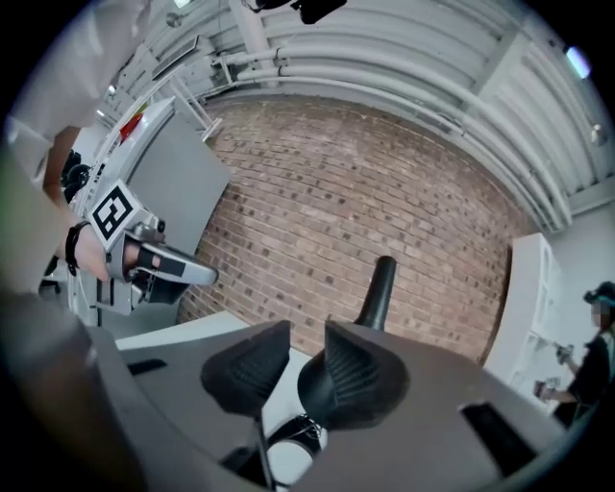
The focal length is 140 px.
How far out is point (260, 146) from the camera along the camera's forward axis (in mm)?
876

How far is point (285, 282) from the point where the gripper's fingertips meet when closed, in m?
0.637

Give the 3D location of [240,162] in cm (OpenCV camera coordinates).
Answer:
(-46.8, -59.2, 87.2)

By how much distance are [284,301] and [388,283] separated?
1.873 feet

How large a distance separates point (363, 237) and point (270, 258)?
0.496 metres

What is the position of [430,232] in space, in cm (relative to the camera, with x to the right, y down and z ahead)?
(68.6, -9.0, 67.5)

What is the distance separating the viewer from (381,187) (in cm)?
74.2

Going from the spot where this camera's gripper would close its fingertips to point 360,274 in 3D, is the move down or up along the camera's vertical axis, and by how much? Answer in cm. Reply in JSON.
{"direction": "down", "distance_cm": 7.8}

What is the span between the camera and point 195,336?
430mm

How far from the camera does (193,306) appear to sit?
755 mm

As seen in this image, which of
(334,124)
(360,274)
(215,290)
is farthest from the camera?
(334,124)

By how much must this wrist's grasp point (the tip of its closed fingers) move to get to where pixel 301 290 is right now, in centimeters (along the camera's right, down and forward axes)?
(-2.8, 16.1, 60.3)

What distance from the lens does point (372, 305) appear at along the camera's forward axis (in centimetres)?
22.7

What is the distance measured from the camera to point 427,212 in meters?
0.692

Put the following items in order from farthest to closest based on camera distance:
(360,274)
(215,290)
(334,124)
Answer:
(334,124), (215,290), (360,274)

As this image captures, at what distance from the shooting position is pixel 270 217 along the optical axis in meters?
0.782

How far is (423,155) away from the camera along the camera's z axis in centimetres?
74.5

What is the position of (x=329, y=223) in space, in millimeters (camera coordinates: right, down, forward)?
(109, -128, 743)

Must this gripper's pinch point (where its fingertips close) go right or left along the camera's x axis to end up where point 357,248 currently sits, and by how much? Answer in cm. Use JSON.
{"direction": "right", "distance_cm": 25.8}

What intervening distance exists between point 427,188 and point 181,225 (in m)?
1.389

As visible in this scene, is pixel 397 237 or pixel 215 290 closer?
pixel 397 237

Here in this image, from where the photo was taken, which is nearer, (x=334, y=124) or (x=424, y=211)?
(x=424, y=211)

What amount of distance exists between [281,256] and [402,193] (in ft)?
2.525

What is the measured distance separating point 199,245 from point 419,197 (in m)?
1.391

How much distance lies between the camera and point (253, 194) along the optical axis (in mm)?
818

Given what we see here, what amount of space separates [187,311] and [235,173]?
3.228 feet
